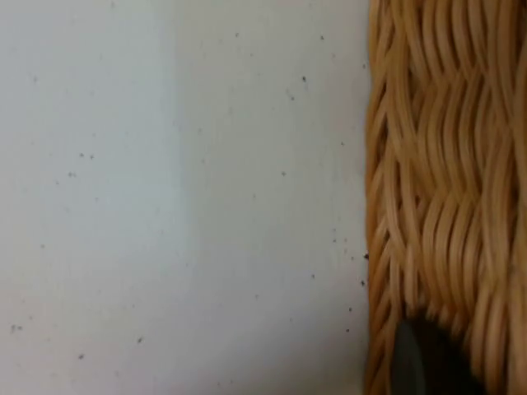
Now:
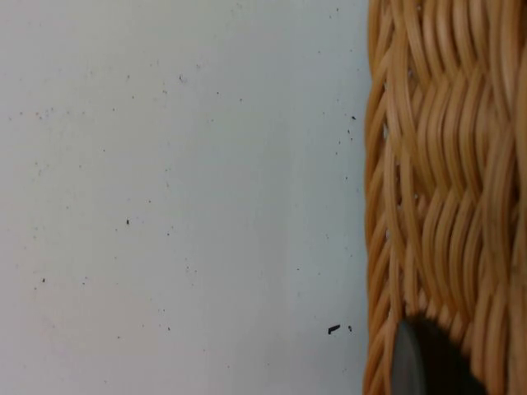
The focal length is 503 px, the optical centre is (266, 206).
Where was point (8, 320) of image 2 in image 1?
out of view
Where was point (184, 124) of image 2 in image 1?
out of view
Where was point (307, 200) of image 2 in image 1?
out of view
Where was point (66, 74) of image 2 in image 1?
out of view
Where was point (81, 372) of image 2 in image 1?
out of view
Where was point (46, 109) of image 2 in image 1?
out of view
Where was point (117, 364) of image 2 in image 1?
out of view
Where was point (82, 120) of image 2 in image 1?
out of view
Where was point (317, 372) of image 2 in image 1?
out of view
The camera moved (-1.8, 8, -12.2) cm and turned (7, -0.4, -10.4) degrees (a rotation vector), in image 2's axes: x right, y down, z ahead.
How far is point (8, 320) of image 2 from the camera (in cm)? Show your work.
Match in image 1: out of view, so can't triangulate
Depth ≈ 17.8 cm
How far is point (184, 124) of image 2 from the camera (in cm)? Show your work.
Match in image 1: out of view, so can't triangulate
Depth ≈ 20.9 cm
